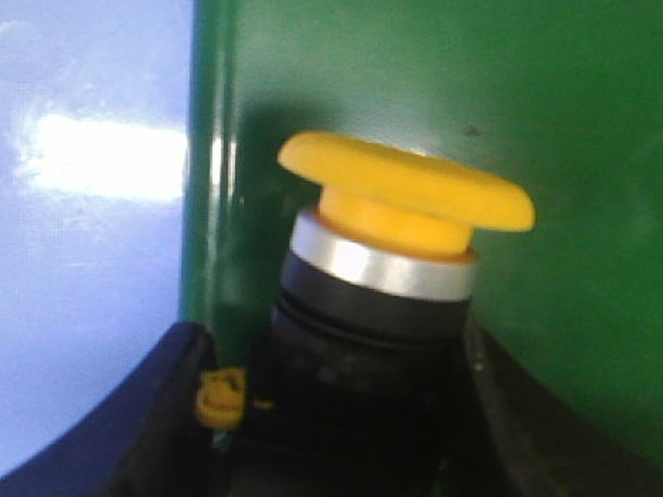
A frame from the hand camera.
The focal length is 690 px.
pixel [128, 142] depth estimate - 0.161 meters
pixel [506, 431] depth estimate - 0.089 meters
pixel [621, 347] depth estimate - 0.148 meters
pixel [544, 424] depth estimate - 0.088 meters
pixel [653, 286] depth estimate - 0.147 meters
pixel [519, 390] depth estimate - 0.097 meters
